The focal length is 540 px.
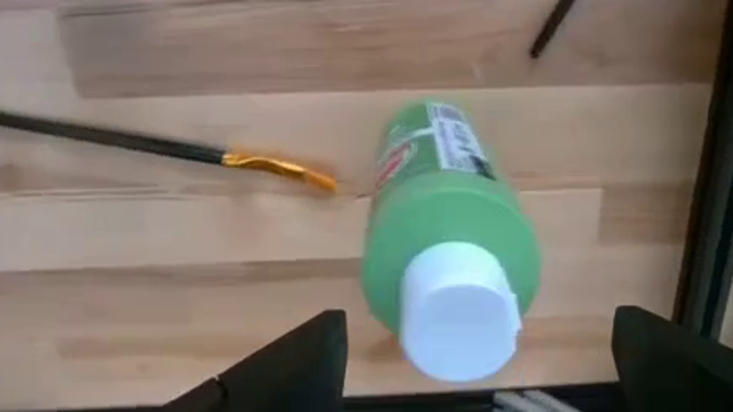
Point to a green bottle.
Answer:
(437,220)

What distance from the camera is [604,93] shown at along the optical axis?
0.802 ft

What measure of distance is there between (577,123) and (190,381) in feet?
0.865

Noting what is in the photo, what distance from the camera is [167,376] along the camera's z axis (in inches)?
13.00

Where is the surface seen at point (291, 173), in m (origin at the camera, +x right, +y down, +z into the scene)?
(-0.035, -0.016, 0.272)

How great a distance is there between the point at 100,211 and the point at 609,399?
0.993 feet

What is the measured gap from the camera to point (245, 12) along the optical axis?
250 mm

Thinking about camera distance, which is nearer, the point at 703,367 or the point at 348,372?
the point at 703,367

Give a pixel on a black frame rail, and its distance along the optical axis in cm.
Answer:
(728, 165), 23.3 cm

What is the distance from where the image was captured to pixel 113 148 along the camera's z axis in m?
0.279

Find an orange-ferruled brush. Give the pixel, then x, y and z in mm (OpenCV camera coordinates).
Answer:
(271, 163), at (-45, -20, 271)

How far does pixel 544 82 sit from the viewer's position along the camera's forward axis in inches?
9.71

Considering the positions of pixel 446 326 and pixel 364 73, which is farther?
pixel 364 73

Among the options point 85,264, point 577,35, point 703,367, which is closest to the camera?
point 703,367

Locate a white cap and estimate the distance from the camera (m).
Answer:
[459,316], 0.117 m

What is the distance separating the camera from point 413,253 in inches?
5.29

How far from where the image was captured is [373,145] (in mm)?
268

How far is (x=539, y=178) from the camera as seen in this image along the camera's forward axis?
0.264 metres

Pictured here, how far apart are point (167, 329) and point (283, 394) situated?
0.881ft

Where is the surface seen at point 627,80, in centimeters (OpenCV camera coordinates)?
(12.3, -5.9, 24.1)

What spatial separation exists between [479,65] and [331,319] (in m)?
0.183
